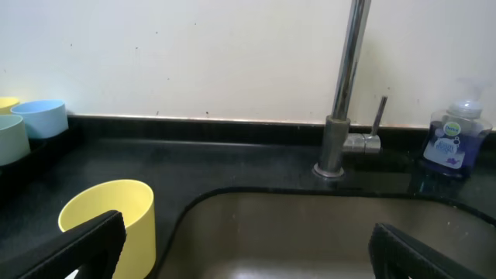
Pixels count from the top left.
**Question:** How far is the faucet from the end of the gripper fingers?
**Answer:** 13.1 inches.

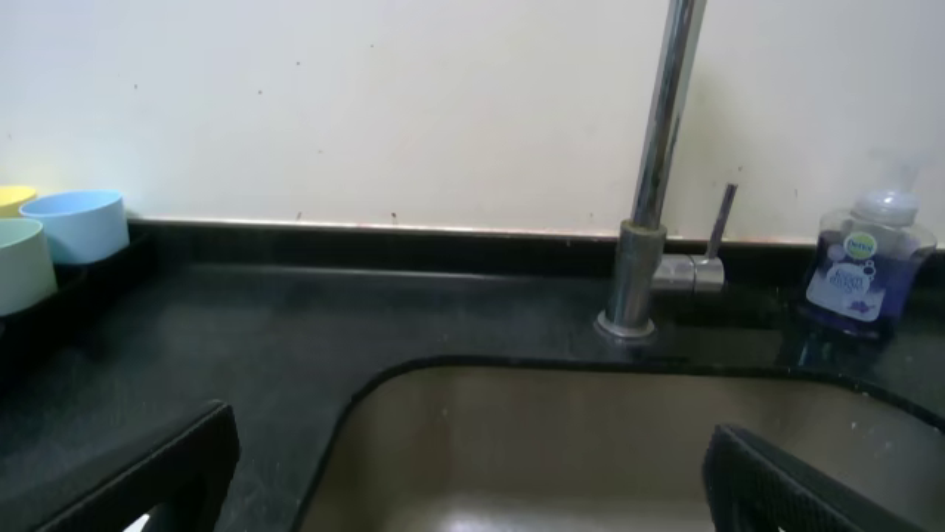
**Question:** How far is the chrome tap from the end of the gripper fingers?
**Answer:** 13.1 inches.

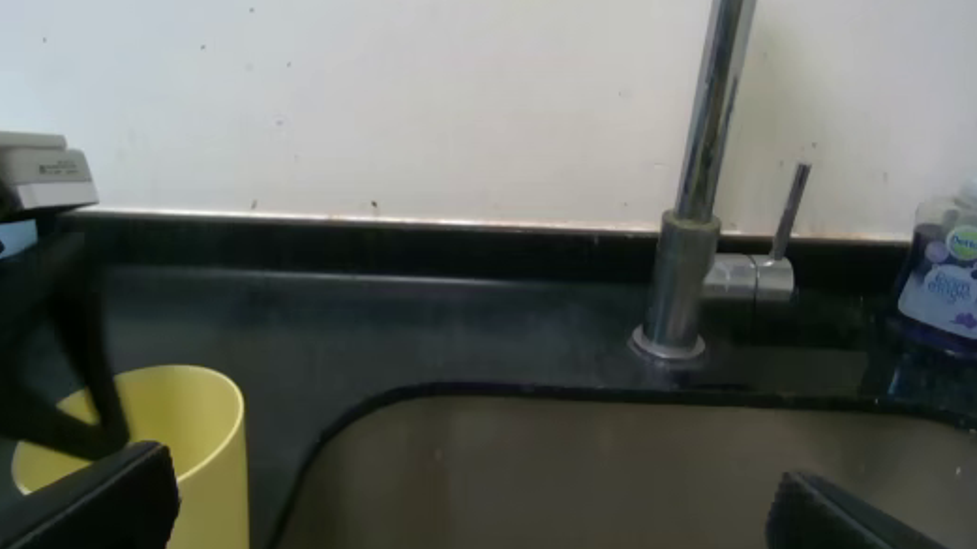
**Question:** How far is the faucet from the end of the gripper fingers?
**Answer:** 13.1 inches.

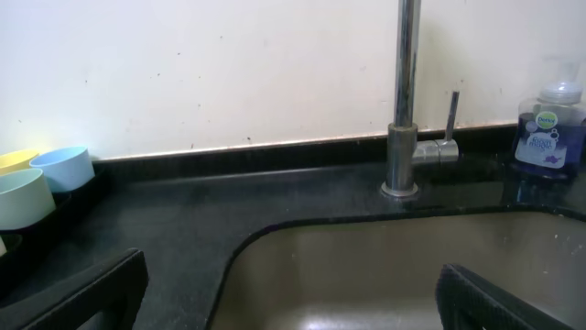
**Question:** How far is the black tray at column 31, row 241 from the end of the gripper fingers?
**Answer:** 16.5 inches.

